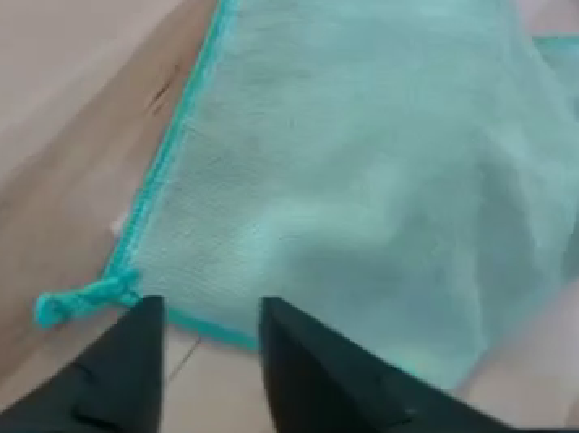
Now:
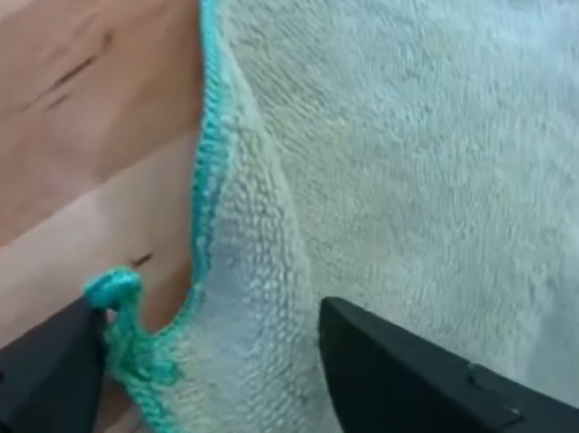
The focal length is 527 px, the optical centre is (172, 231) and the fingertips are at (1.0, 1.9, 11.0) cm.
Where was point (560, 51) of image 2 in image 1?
[466, 15]
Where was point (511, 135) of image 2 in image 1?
[438, 77]
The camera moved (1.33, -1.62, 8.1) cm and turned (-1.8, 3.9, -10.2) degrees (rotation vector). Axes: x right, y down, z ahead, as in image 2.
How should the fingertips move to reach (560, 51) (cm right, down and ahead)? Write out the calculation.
Match in image 1: (466, 15)
Lens distortion: small
Without the rotation = (466, 15) rotated by (1.8, -3.9, 10.2) degrees = (457, 55)
Disparity in x = 457 - 560 = -103 px
Pixels from centre = 457 - 172 = 285 px
Depth = (focal length * move right - pixels from centre * move ahead) / disparity = (527 * 1.33 - 285 * 8.1) / (-103) = (700.91 - 2308.5) / (-103) = -1607.59 / (-103) = 15.6 cm
Right of the camera ~ 11.7 cm
Down from the camera ~ -5.4 cm
Offset = (right, down, depth) - fingertips = (11.7, -5.4, 15.6) - (1.0, 1.9, 11.0) = (10.7, -7.3, 4.6) cm
If I closed now, would that point be between the fingertips? no
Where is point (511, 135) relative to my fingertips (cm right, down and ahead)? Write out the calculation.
Match in image 1: (438, 77)
Lens distortion: small
Without the rotation = (438, 77) rotated by (1.8, -3.9, 10.2) degrees = (420, 110)
Disparity in x = 420 - 511 = -91 px
Pixels from centre = 420 - 172 = 248 px
Depth = (focal length * move right - pixels from centre * move ahead) / disparity = (527 * 1.33 - 248 * 8.1) / (-91) = (700.91 - 2008.8) / (-91) = -1307.89 / (-91) = 14.4 cm
Right of the camera ~ 9.4 cm
Down from the camera ~ -2.7 cm
Offset = (right, down, depth) - fingertips = (9.4, -2.7, 14.4) - (1.0, 1.9, 11.0) = (8.4, -4.6, 3.4) cm
If I closed now, would that point be between the fingertips? no
